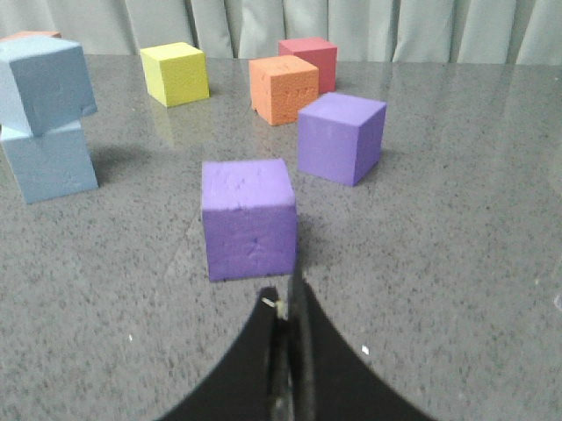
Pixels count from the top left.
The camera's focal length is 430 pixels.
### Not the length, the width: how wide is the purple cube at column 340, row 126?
7.9 centimeters

